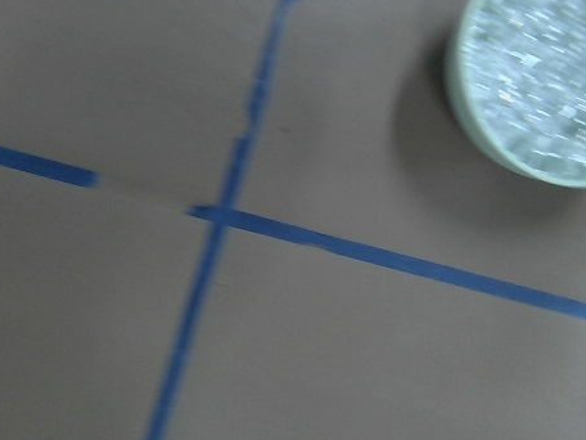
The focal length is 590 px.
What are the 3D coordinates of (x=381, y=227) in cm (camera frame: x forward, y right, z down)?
(35.5, 5.2, 0.4)

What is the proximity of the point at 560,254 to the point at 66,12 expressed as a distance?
12.87 inches

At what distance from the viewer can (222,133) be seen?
0.337 meters

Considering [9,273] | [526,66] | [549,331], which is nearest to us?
[9,273]

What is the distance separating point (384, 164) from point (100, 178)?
164 mm

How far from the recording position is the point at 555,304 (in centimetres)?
37.7

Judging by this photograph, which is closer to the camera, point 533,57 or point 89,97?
point 89,97

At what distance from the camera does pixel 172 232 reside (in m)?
0.331

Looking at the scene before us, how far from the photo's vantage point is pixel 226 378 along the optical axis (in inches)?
13.23

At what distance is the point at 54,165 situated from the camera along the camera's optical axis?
0.319 meters

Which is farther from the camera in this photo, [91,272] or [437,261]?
[437,261]

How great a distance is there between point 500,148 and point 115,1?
0.736ft

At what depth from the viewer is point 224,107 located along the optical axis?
337mm

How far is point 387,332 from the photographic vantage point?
355 mm

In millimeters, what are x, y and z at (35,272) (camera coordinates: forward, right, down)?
(316, -139, 28)

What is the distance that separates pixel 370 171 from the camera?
35.4cm

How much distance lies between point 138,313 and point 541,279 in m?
0.244

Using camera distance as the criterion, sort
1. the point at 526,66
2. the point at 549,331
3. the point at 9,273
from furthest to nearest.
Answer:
1. the point at 549,331
2. the point at 526,66
3. the point at 9,273

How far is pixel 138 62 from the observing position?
32.7 centimetres

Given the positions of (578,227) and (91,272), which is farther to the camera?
(578,227)

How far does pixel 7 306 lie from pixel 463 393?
266 millimetres

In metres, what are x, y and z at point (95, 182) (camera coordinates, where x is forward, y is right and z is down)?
(0.323, -0.109, -0.021)

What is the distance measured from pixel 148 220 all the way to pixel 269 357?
0.338ft
